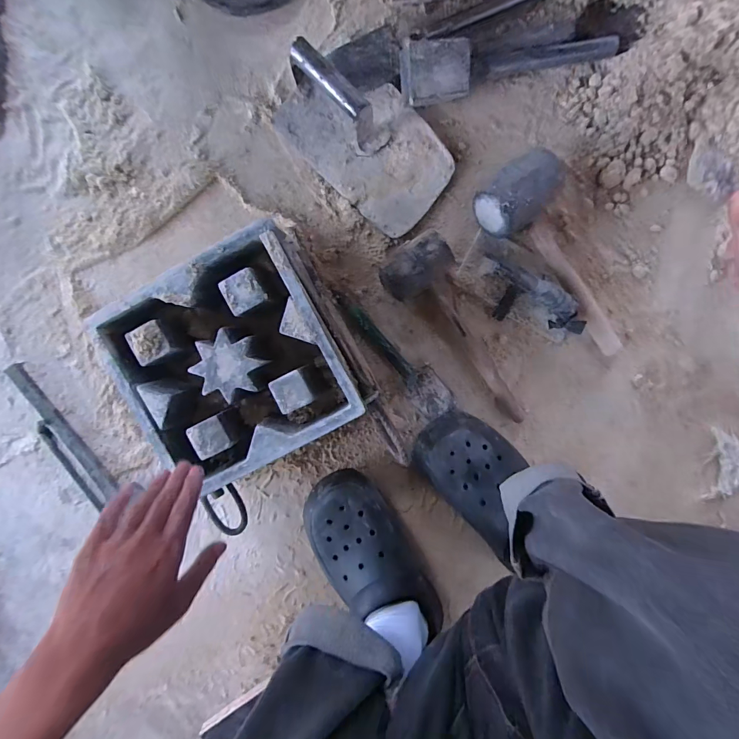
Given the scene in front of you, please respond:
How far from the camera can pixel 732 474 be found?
55.1 centimetres

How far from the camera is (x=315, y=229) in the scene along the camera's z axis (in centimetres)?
51.0

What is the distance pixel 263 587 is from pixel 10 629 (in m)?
0.396

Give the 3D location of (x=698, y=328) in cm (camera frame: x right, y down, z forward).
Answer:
(47.6, -5.9, 55.0)

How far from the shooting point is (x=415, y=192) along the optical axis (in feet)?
1.641

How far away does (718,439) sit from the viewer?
0.554 meters

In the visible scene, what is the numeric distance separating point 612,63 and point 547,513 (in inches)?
21.60

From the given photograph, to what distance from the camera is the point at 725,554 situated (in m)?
0.166

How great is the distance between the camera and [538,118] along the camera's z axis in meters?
0.494

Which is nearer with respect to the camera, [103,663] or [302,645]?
[103,663]

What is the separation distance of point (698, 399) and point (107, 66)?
3.098 ft

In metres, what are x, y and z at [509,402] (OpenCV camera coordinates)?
(0.197, 0.046, 0.536)

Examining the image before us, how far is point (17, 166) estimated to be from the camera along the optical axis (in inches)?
20.61

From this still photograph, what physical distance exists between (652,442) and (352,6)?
28.62 inches

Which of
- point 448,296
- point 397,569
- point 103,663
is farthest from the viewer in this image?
point 448,296

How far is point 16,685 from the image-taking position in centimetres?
24.2

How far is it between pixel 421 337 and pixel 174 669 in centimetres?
62.9

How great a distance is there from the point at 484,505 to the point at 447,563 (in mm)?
153

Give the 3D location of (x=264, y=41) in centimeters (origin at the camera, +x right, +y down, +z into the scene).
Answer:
(-13.6, -42.4, 49.2)

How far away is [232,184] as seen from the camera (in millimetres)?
510

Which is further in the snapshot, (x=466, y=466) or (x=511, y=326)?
(x=511, y=326)

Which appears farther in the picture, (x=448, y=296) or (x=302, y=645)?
(x=448, y=296)

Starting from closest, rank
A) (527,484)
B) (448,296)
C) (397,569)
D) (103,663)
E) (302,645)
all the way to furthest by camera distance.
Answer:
(103,663)
(302,645)
(527,484)
(397,569)
(448,296)
